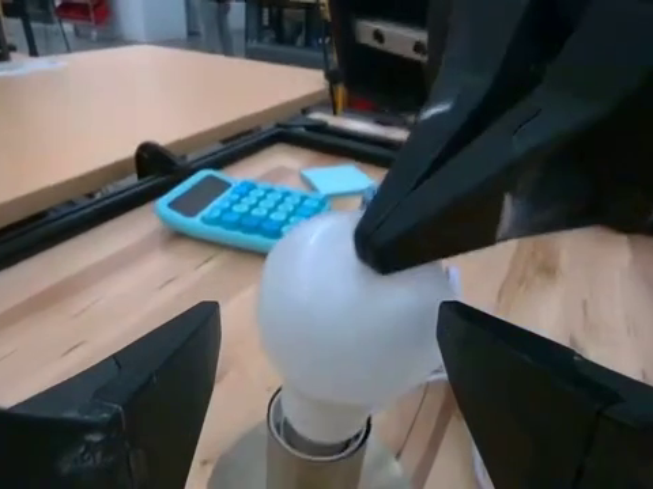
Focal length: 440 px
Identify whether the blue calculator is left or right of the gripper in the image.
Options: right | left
left

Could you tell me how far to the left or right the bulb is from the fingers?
Right by 0.3 cm.

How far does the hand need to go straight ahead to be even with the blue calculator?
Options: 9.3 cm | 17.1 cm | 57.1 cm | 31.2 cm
31.2 cm

